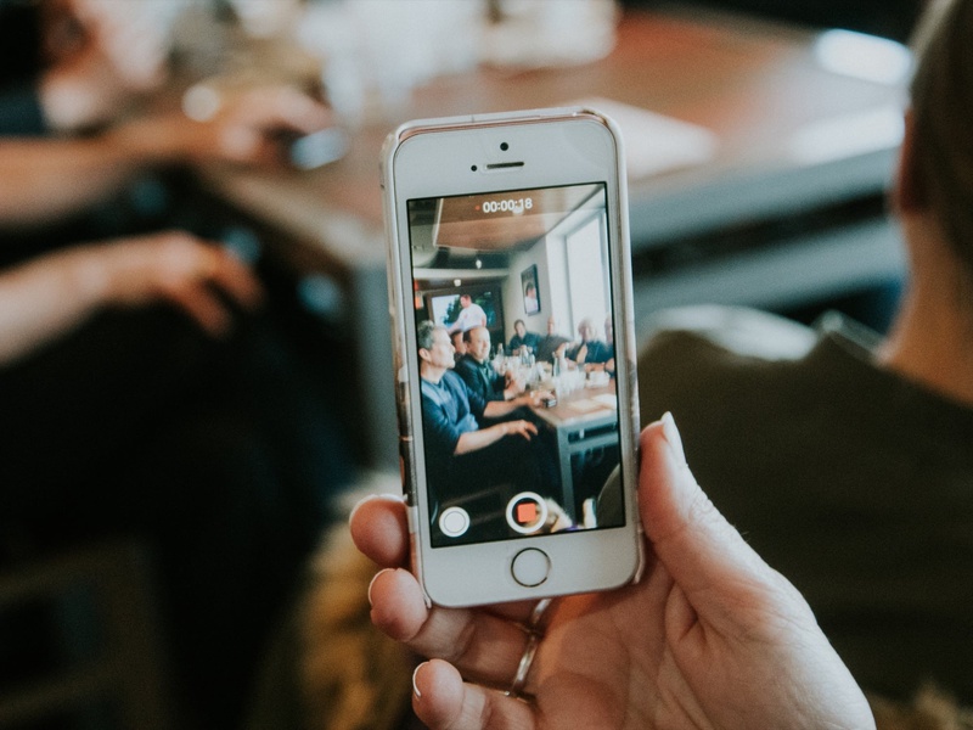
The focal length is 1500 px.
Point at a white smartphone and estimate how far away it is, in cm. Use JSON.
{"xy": [524, 355], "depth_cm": 37.7}
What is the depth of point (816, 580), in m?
0.422
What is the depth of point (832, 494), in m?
0.429
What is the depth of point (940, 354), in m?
0.458
